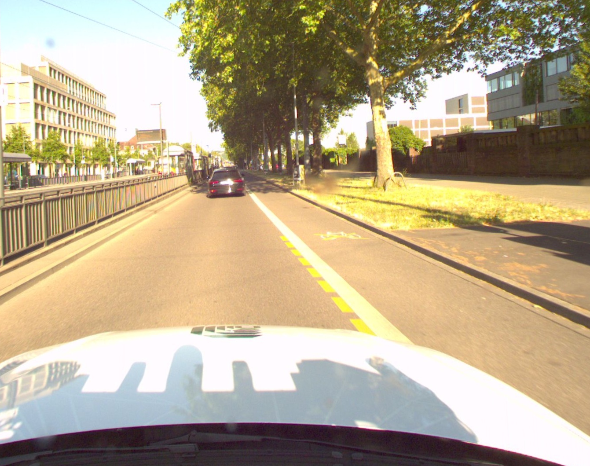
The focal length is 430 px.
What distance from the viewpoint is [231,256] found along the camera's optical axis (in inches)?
288

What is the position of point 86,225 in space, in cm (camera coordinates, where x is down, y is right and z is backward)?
(-14, -489, -942)

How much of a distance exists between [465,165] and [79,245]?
26.3m

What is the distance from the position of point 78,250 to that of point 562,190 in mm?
15269

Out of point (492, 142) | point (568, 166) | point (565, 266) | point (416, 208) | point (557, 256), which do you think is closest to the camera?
point (565, 266)

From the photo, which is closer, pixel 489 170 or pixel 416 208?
pixel 416 208

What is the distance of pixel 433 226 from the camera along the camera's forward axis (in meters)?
9.73

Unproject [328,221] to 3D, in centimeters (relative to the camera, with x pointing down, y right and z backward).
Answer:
(-32, 78, -1151)

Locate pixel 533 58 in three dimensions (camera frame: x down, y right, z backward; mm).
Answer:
(-8407, 11277, -21914)

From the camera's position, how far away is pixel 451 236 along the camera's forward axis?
8532 millimetres

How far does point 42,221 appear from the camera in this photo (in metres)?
6.77

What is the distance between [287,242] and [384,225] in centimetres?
249

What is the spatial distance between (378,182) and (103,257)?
44.4ft

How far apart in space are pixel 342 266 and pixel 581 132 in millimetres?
18124

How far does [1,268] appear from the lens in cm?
546

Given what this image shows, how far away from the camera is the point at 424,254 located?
773 cm

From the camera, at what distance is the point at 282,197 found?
1935cm

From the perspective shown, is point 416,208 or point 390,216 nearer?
point 390,216

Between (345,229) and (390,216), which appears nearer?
(345,229)

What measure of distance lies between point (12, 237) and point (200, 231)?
4.58m

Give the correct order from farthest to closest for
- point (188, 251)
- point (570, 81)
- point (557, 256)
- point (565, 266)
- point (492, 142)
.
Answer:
point (570, 81) → point (492, 142) → point (188, 251) → point (557, 256) → point (565, 266)

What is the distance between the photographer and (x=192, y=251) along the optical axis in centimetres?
776

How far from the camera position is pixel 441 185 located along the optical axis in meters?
20.8
